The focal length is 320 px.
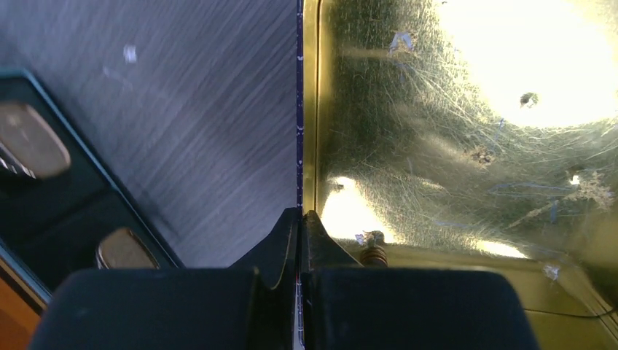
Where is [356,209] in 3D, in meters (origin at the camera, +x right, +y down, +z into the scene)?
(0.028, 0.017, 0.176)

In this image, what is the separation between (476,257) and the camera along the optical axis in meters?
0.174

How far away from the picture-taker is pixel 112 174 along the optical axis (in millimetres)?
204

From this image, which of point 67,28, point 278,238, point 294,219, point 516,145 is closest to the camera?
point 278,238

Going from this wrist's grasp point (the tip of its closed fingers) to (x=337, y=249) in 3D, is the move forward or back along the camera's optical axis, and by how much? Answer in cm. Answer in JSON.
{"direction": "back", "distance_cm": 5.5}

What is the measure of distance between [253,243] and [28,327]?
11.4cm

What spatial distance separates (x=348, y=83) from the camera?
5.98 inches

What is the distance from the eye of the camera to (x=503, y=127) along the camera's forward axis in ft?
0.474

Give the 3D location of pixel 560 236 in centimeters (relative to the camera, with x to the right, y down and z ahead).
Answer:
(13.1, 3.0, 16.0)

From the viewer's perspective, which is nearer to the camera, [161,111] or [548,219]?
[548,219]

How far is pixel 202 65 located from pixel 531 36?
5.96 inches

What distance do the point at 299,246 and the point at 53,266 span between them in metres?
0.135

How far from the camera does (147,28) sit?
16.2cm

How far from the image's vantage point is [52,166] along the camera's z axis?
0.158 metres

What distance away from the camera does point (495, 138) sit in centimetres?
14.7

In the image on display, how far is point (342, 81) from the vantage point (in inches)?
5.98

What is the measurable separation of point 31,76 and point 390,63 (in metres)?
0.202

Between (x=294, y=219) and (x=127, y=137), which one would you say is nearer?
(x=294, y=219)

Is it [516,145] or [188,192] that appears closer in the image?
[516,145]

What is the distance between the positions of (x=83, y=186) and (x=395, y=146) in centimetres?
17.9

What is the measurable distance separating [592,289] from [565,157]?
3.04 inches

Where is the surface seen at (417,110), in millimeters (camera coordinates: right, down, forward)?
(53, -33, 150)

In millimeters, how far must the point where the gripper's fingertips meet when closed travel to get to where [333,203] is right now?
34

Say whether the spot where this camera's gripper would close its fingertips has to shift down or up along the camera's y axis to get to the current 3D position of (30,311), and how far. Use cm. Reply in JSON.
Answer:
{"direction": "down", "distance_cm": 4.2}

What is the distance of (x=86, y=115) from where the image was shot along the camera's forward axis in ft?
0.622

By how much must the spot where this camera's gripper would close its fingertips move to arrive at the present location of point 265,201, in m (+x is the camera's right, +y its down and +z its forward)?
(-0.021, -0.004, 0.042)

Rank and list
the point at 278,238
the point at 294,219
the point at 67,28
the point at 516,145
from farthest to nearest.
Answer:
the point at 67,28
the point at 516,145
the point at 294,219
the point at 278,238
